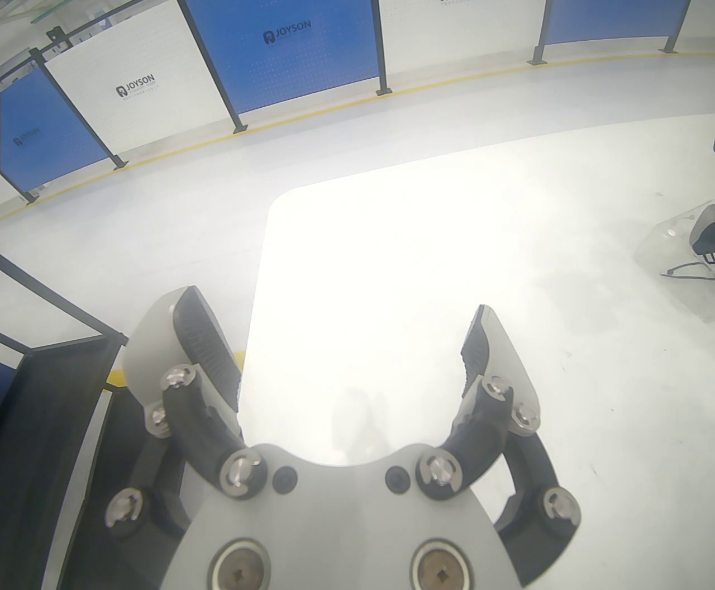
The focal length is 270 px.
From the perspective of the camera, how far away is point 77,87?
224.6cm

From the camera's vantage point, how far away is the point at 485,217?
13.34 inches

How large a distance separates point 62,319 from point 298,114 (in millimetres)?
2592

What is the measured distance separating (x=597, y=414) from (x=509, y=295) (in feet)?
0.399

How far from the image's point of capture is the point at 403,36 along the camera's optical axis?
220.9 centimetres

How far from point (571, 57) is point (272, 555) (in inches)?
154.24

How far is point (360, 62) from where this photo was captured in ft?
7.710

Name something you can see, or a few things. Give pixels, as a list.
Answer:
- tray (666, 252)

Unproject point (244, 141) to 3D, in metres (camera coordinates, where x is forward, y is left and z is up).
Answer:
(2.513, 0.989, 1.476)

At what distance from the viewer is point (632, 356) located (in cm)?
20.9

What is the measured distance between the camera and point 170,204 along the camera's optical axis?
2062mm

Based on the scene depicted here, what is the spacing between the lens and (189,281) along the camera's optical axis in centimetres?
148.2

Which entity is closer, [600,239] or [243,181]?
[600,239]

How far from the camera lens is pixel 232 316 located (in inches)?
50.04

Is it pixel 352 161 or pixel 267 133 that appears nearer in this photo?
pixel 352 161

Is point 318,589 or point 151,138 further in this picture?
point 151,138

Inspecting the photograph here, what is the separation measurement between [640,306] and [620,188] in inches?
7.61

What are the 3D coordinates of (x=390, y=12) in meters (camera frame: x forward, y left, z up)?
(2.061, -0.354, 2.346)
